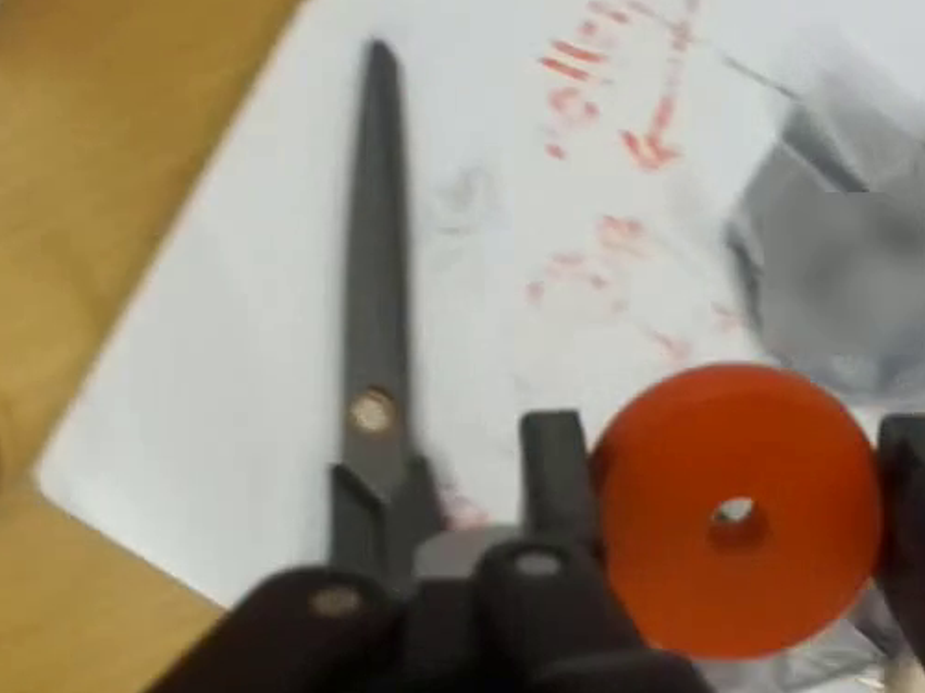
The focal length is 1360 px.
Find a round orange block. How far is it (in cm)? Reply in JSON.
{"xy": [735, 472], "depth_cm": 15.9}
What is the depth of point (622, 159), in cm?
30.0
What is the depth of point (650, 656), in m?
0.105
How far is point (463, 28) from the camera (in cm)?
29.5
